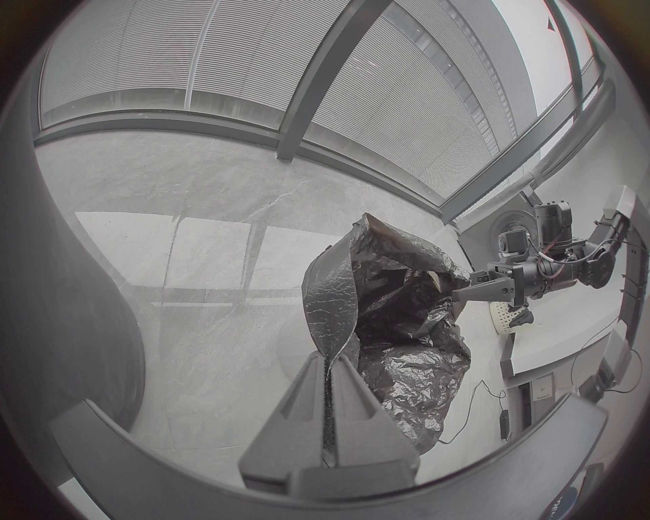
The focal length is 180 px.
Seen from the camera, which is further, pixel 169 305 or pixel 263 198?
pixel 263 198

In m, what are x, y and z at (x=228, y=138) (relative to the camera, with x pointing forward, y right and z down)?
(0.552, -0.384, -0.484)

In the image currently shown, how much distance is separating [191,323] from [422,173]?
1.377 meters

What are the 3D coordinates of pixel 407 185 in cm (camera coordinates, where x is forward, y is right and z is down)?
(111.1, 58.4, -52.8)

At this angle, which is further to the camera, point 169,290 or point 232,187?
point 232,187

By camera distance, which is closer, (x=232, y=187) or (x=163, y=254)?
(x=163, y=254)

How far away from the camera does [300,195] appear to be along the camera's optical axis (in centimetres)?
58.5

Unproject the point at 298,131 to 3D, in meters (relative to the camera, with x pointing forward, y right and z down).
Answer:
(0.571, -0.101, -0.491)

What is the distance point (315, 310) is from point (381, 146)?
1.005 meters

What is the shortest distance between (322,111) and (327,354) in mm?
849

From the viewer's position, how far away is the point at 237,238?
39.6 centimetres

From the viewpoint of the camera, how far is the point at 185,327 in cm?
25.9

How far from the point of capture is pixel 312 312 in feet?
0.266

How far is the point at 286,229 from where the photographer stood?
1.590 feet

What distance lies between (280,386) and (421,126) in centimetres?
119.9

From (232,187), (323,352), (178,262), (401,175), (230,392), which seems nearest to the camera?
(323,352)

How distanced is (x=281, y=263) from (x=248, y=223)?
0.456ft

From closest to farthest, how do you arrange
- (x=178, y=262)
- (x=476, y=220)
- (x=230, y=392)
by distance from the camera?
(x=230, y=392)
(x=178, y=262)
(x=476, y=220)

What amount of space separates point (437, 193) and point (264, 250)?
1.454 m

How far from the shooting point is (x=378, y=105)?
59.9 centimetres

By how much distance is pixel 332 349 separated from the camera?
74mm

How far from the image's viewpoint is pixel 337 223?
61.3 cm

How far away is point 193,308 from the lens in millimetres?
282
